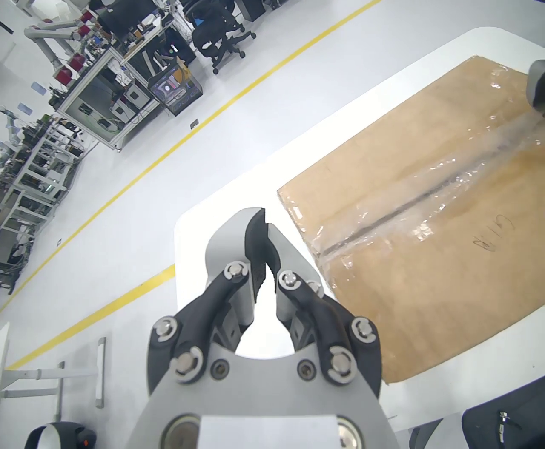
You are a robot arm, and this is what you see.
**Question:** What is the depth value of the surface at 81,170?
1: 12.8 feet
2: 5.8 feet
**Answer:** 1

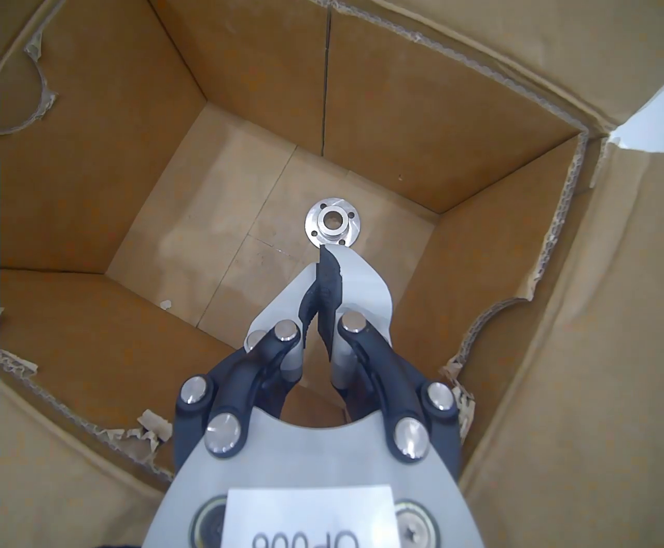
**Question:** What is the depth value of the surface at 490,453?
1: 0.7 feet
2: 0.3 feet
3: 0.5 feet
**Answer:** 2

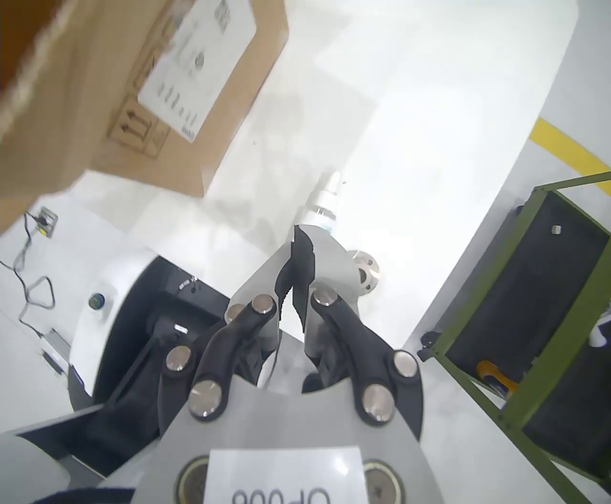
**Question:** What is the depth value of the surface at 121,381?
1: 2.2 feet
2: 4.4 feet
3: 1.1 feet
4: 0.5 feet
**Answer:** 1

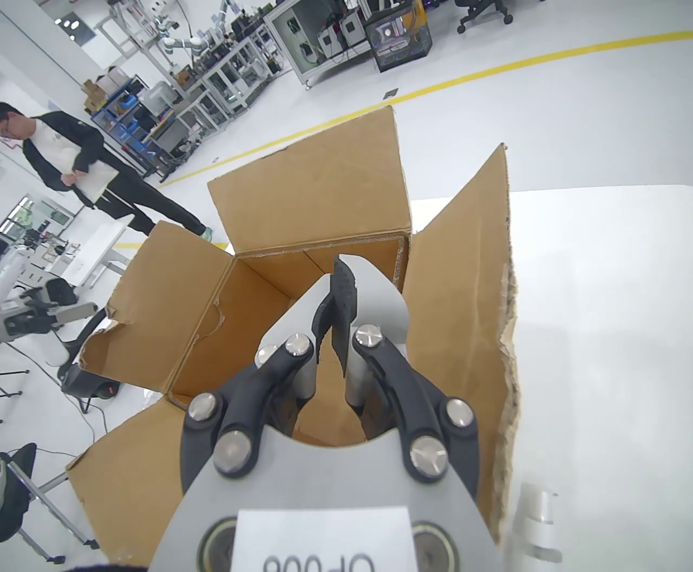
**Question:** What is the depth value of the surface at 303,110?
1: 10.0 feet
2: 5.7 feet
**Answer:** 1

